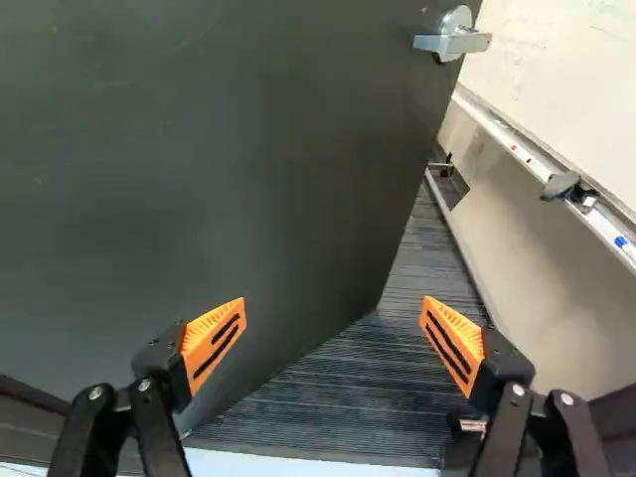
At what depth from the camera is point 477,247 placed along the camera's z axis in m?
1.293

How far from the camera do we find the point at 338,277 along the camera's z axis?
0.769 meters

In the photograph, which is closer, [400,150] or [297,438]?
[400,150]

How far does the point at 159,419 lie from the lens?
3.51 inches

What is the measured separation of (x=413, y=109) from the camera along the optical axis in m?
0.505

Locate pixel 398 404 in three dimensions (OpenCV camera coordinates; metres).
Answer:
(0.272, 0.587, 0.883)

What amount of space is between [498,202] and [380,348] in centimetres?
94.9

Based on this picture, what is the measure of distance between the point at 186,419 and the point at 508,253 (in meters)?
1.430

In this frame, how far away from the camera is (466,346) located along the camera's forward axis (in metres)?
0.123

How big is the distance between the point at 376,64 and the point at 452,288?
1155mm

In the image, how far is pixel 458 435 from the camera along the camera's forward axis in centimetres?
79.2

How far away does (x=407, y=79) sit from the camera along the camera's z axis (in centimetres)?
44.9

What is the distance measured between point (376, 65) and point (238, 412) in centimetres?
108.7

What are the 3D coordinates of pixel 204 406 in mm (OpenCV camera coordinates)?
(-404, 520, 769)

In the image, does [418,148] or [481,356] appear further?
[418,148]

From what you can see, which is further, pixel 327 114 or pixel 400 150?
pixel 400 150

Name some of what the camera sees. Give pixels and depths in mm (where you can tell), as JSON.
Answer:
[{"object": "handle", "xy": [451, 42], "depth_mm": 358}, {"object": "whiteboard", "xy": [556, 79], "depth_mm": 739}, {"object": "door panel", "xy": [198, 178]}]

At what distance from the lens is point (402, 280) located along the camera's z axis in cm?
126.8
